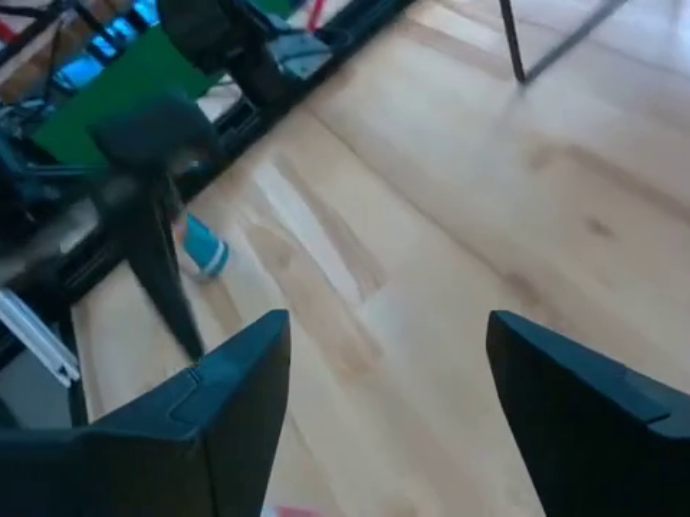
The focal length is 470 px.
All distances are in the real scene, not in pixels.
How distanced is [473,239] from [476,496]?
0.182m

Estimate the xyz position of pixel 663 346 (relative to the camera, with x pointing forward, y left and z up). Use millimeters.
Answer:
(270, -188, -52)

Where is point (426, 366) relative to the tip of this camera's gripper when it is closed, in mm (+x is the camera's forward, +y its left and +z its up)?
(224, -45, -59)

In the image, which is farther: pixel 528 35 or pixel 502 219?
pixel 528 35

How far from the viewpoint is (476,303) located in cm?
33.8

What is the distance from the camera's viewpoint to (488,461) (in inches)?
11.18

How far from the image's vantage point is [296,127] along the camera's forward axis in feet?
1.800

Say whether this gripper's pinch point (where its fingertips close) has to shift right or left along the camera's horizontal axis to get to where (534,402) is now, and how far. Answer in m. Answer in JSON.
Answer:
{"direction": "right", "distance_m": 0.021}

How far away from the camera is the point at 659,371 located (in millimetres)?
265

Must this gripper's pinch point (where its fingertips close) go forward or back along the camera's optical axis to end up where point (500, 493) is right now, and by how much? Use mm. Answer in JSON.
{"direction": "forward", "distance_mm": 164}

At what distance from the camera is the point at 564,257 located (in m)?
0.324

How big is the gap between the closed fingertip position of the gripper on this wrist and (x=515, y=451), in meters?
0.217

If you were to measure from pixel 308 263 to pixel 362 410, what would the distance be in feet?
0.489

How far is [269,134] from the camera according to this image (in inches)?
22.40

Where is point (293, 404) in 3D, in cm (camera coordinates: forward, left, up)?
(36.7, 4.0, -11.4)

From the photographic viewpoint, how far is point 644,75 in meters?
0.365

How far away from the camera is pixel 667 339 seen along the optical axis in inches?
10.66

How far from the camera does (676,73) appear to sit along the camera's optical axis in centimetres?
35.2

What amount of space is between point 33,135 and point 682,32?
1.583 m

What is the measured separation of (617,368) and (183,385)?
6.8cm

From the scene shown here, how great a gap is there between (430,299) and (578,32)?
0.944 feet

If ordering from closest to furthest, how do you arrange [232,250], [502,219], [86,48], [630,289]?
[630,289] → [502,219] → [232,250] → [86,48]

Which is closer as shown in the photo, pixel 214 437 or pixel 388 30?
pixel 214 437

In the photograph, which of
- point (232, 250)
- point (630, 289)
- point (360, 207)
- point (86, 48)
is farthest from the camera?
point (86, 48)

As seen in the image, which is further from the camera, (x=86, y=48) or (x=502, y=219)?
(x=86, y=48)

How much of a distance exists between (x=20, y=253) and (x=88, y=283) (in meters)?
0.433

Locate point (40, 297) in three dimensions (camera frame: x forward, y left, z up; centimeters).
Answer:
(55.0, 35.4, -4.6)
